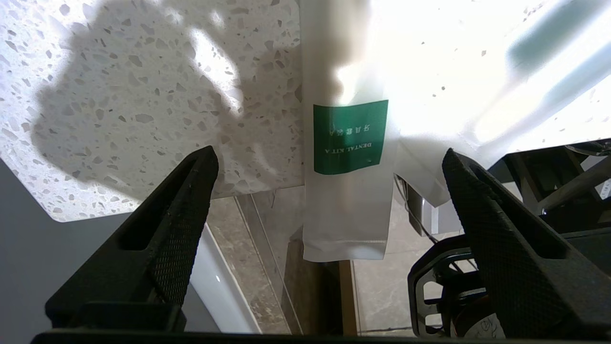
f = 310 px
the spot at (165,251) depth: 78 mm
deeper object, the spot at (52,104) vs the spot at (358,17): The spot at (52,104)
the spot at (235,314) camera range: 568 mm
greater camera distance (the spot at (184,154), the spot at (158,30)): The spot at (184,154)
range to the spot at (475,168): 106 mm
